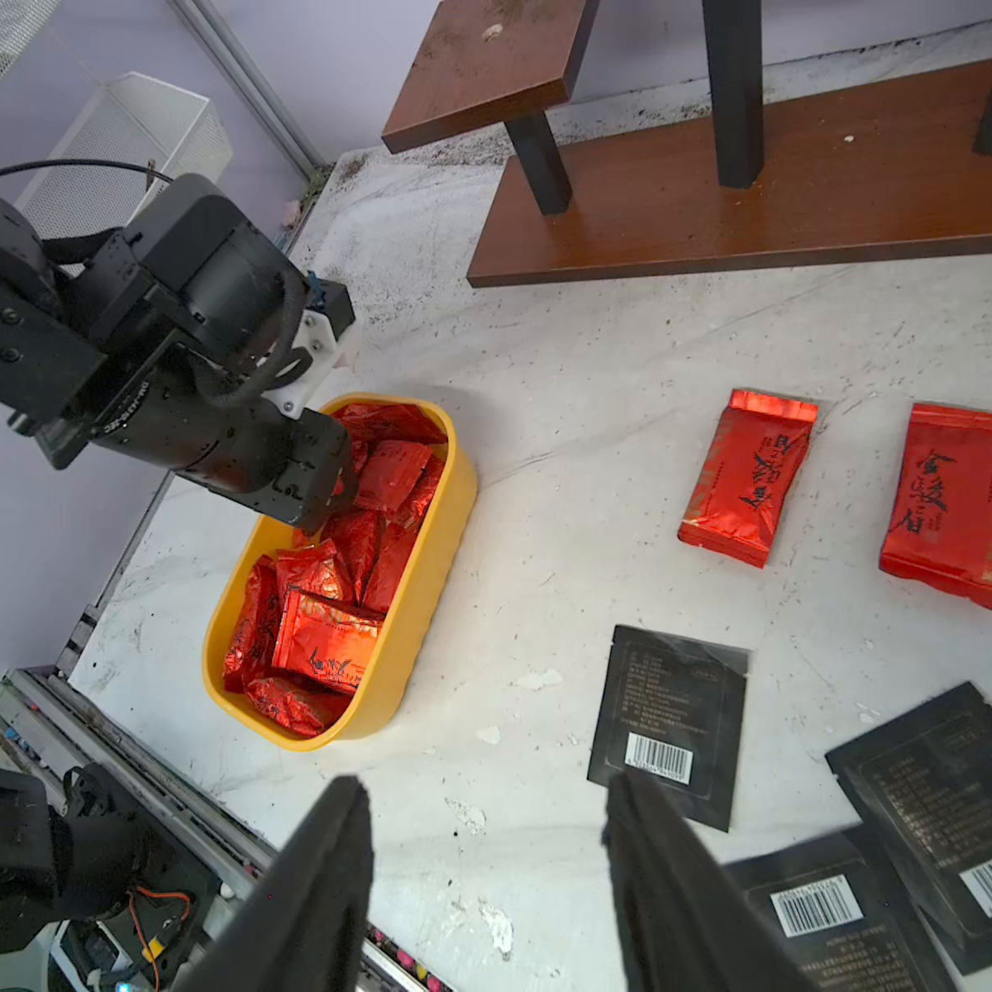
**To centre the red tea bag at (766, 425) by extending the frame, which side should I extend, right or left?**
right

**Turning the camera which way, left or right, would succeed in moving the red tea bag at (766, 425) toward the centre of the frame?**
right

